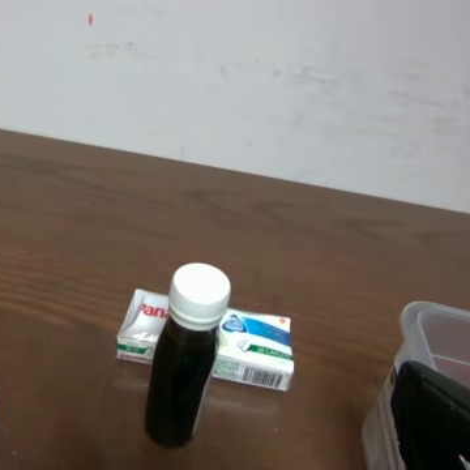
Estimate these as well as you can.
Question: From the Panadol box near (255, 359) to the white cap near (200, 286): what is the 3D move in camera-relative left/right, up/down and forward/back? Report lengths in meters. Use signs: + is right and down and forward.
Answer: -0.040, -0.057, -0.072

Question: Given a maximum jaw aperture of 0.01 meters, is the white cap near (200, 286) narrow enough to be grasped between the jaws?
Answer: nope

